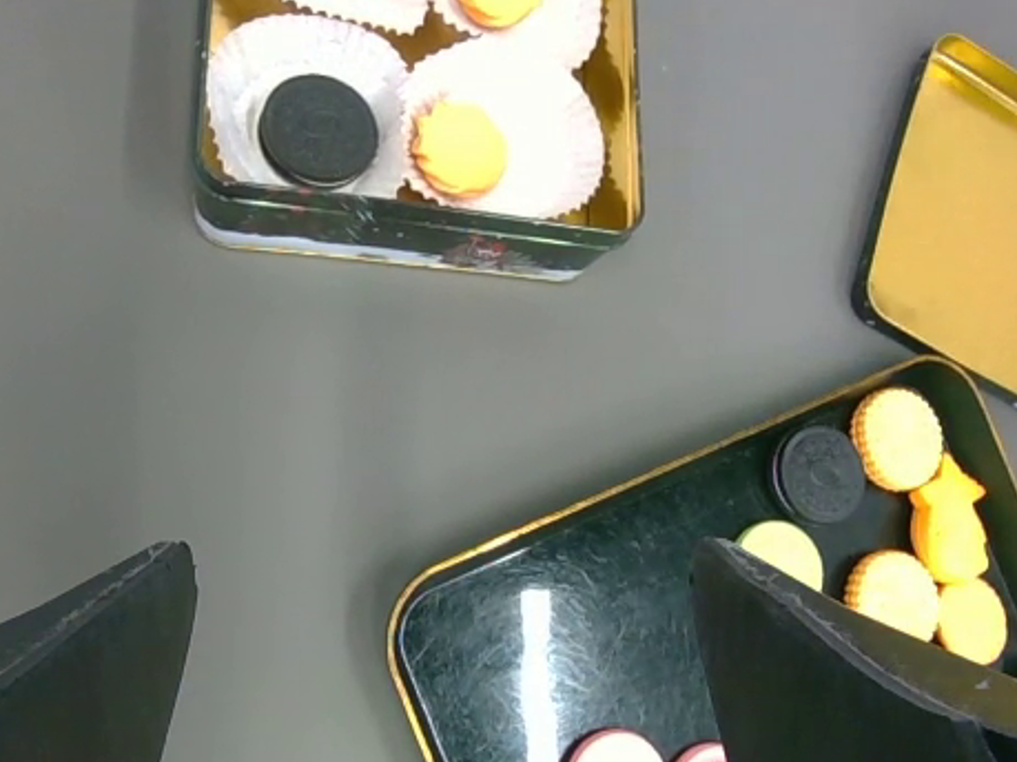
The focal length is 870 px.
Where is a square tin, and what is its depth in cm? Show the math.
Location: (408, 222)
Edges: (193, 99), (639, 99)
Apparent size = 639 - 193 = 446 px
Real size ≈ 17.8 cm
Depth = focal length × real size / apparent size = 870 × 17.8 / 446 = 34.7 cm
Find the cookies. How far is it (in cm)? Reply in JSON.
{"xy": [922, 550], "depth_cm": 40.0}
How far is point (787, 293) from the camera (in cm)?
41.6
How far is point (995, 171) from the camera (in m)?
0.465
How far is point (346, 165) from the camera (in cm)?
33.7
